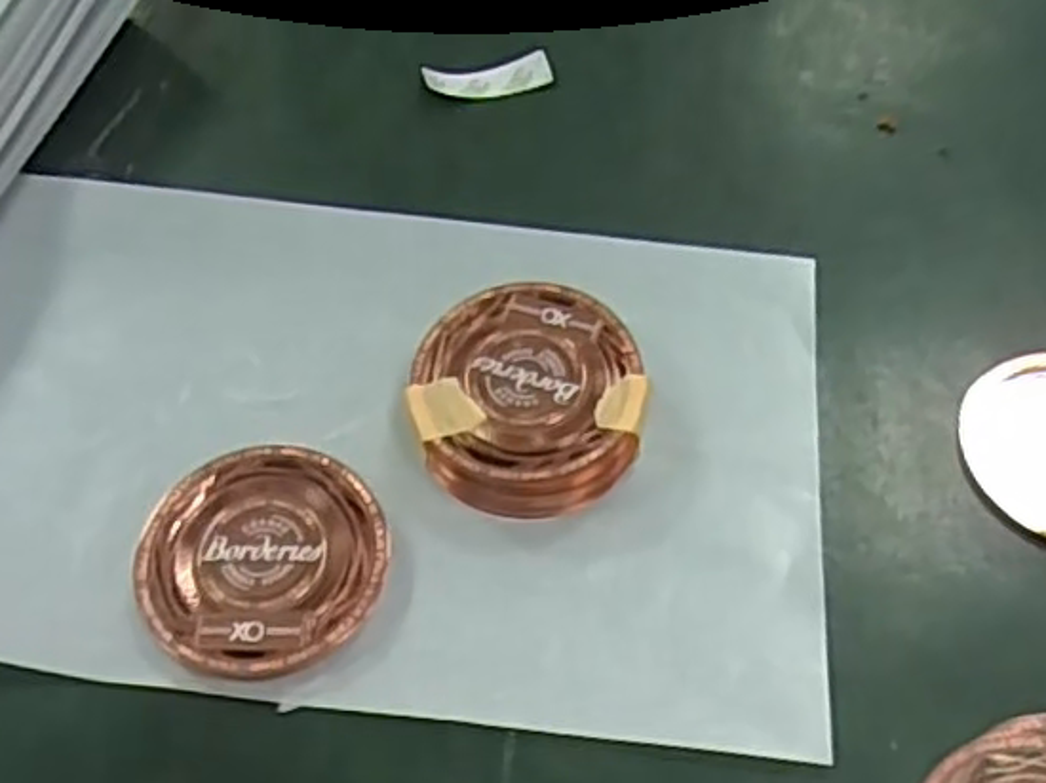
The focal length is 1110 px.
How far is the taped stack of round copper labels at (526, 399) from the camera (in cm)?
29.7
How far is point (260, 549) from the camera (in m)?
0.272
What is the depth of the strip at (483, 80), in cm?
37.9
